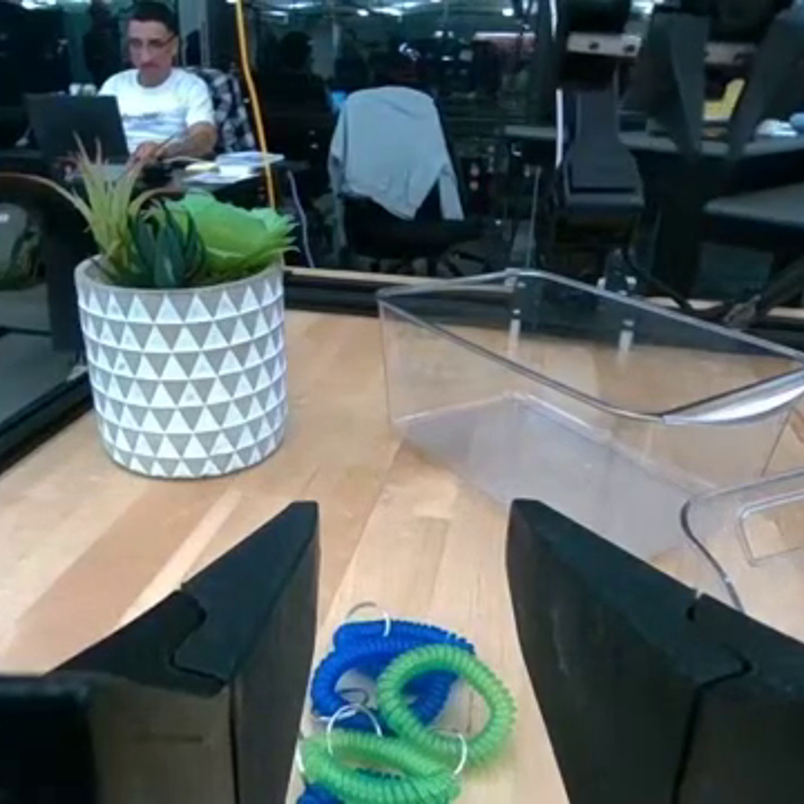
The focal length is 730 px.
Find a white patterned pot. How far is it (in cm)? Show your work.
Position in the image: (186, 345)
Edges: (89, 369), (285, 361)
Apparent size = sqrt((285 - 89)^2 + (369 - 361)^2) = 196 px
Physical size: about 12.4 cm
Depth = focal length * physical size / apparent size = 730 * 12.4 / 196 = 46.2 cm
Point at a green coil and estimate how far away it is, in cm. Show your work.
Position in the image: (438, 657)
Edges: (388, 664), (503, 741)
Apparent size = sqrt((503 - 388)^2 + (741 - 664)^2) = 138 px
Physical size: about 5.2 cm
Depth = focal length * physical size / apparent size = 730 * 5.2 / 138 = 27.5 cm
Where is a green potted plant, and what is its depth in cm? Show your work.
Position in the image: (179, 282)
Edges: (166, 476), (173, 202)
Apparent size = sqrt((173 - 166)^2 + (476 - 202)^2) = 274 px
Physical size: about 16.9 cm
Depth = focal length * physical size / apparent size = 730 * 16.9 / 274 = 45.0 cm
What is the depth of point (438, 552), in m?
0.397
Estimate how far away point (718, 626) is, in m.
0.066
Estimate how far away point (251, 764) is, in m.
0.064
